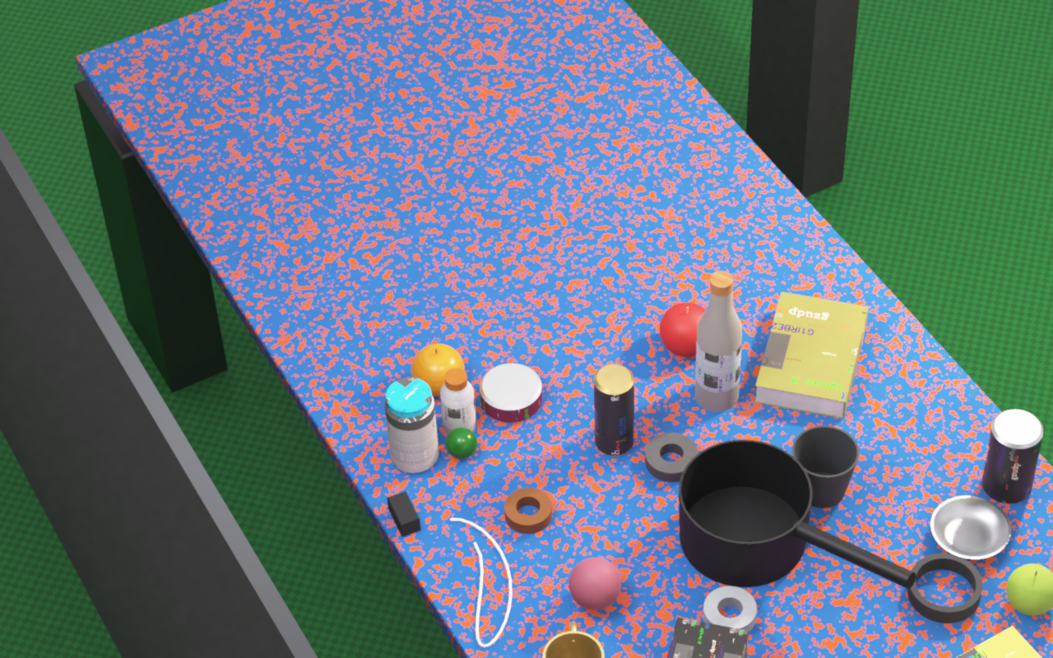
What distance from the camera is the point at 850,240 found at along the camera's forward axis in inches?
174.80

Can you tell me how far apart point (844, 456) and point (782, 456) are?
0.100m

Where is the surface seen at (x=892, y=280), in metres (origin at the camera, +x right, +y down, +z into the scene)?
(0.670, -0.088, 4.367)

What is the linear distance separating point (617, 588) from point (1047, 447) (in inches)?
52.58

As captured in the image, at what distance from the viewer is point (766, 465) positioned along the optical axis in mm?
3124

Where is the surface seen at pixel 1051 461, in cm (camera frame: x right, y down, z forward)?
(89.5, 22.6, 407.1)

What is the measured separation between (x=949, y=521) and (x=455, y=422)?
2.191ft

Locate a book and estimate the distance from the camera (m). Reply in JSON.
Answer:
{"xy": [811, 354], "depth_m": 3.279}

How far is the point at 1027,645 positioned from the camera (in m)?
2.892

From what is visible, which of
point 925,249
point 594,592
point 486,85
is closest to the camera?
point 594,592

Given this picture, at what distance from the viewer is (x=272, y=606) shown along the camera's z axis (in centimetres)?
246.1

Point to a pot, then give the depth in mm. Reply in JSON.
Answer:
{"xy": [757, 517], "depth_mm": 3131}

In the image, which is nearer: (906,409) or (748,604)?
(748,604)

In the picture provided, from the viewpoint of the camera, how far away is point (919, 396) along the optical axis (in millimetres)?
3269

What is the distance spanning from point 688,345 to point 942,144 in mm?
1491

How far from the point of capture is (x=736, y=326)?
315.9 centimetres

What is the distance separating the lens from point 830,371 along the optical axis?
325.7cm

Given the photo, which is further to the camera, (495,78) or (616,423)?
(495,78)

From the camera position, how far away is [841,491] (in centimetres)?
311.9
